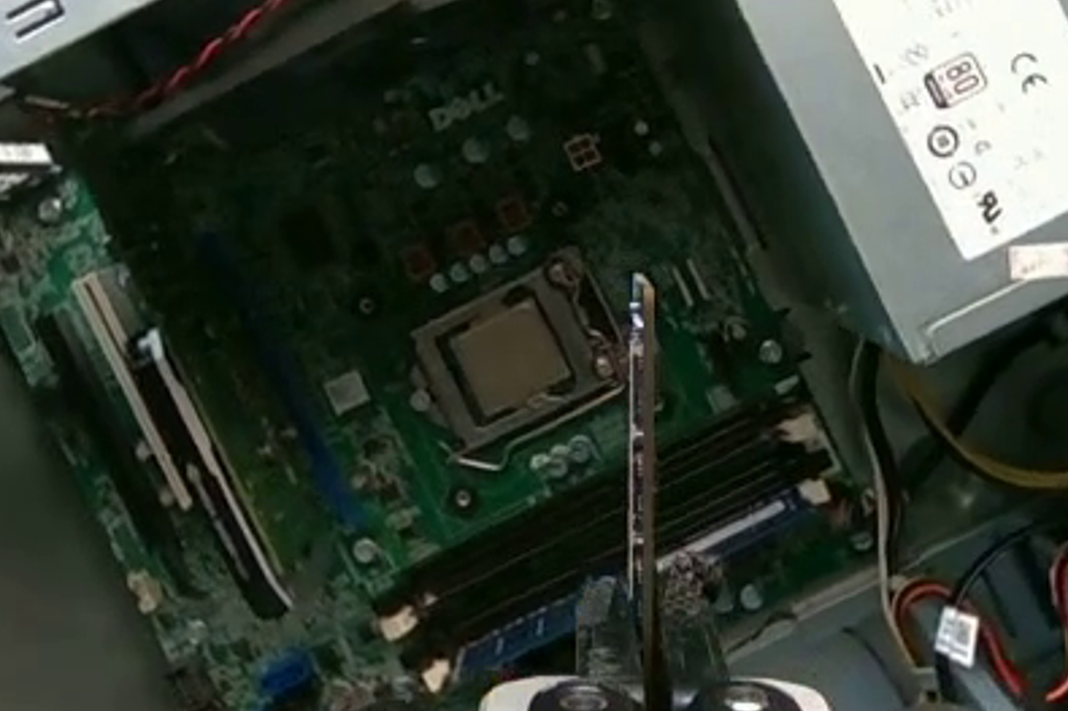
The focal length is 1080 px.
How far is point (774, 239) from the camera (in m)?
0.37
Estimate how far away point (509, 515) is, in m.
0.37
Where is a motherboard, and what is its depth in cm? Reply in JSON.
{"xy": [312, 317], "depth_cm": 37.1}
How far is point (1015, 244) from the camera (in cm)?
22.6
